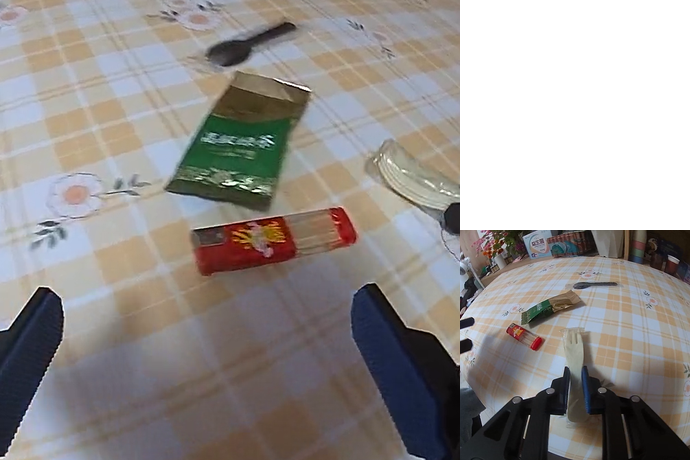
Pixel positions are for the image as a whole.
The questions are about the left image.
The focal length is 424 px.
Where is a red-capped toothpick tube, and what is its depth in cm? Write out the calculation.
Location: (273, 239)
Opposite edges: (270, 216), (278, 262)
Size in the image = √((278 - 270)² + (262 - 216)²) = 47 px
Physical size ≈ 2.3 cm
Distance from the camera = focal length × physical size / size in the image = 424 × 2.3 / 47 = 20.7 cm
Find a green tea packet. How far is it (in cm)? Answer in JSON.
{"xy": [239, 152], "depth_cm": 22.9}
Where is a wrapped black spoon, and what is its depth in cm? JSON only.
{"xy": [252, 42], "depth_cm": 33.3}
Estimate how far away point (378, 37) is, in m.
0.377
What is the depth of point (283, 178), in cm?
23.9
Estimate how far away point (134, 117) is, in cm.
26.2
